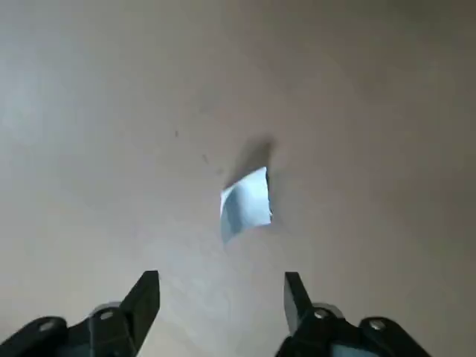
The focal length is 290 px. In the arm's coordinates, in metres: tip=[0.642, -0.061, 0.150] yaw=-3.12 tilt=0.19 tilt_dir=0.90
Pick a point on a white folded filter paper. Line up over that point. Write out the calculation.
White folded filter paper: at (246, 203)
Going straight down, the gripper lands at: (247, 198)
Error right in the picture ≈ -0.001 m
Error up in the picture ≈ -0.005 m
Picture right, in the arm's axes = (cos(yaw), sin(yaw)) = (cos(-3.12), sin(-3.12)) = (-1.000, -0.022)
Picture up, in the arm's axes = (-sin(yaw), cos(yaw)) = (0.022, -1.000)
Move = error right × picture right + error up × picture up = -0.001 × (-1.000, -0.022) + (-0.005) × (0.022, -1.000) = (0.001, 0.005) m
Target = tip + move = (0.642, -0.061) + (0.001, 0.005) = (0.643, -0.056) m
Distance to move = √(0.001² + 0.005²) = 0.005 m
Lined up to begin with (within 0.02 m)? 0.005 < 0.02, so yes
